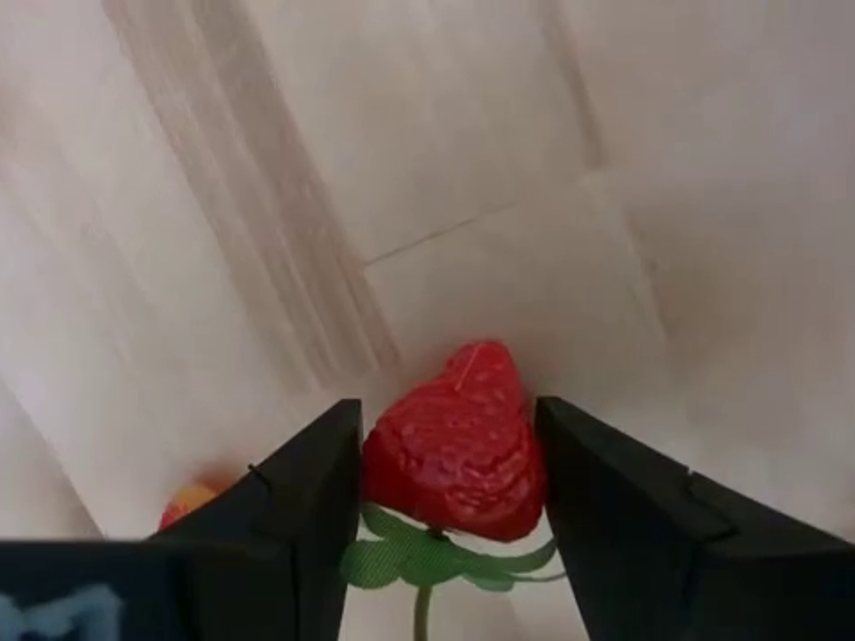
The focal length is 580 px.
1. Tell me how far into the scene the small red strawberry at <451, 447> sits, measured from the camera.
approx. 8.9cm
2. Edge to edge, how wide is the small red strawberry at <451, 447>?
approx. 2.7cm
